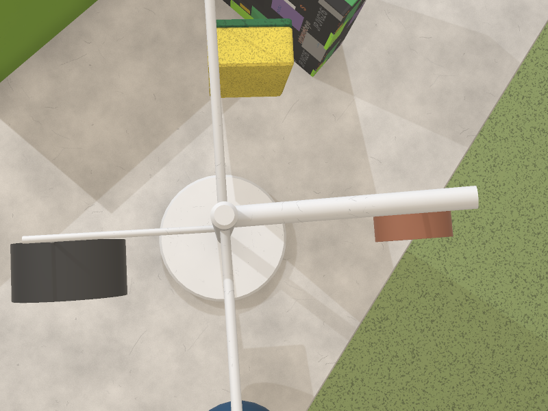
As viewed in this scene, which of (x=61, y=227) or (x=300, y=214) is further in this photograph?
(x=61, y=227)

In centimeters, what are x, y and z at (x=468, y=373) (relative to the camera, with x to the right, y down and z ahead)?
(51.5, 44.4, 172.0)

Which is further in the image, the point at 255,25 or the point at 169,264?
the point at 169,264

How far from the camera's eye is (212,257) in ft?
2.481

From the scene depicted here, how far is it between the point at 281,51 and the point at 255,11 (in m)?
0.272

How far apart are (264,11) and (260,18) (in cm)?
2.8

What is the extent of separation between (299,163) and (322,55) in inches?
5.43

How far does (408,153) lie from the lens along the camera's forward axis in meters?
0.799

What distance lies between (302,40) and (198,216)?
0.761 feet

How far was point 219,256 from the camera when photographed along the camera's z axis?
757 millimetres

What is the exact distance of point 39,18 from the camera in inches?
28.08

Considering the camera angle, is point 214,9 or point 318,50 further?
point 318,50

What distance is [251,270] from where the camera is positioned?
2.489 feet

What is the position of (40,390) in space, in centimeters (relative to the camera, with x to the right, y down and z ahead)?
(-26.7, 21.1, 74.3)

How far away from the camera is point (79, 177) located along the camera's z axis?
76.5 centimetres

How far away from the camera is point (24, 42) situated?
731mm

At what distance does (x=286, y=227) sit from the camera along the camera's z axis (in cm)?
78.0
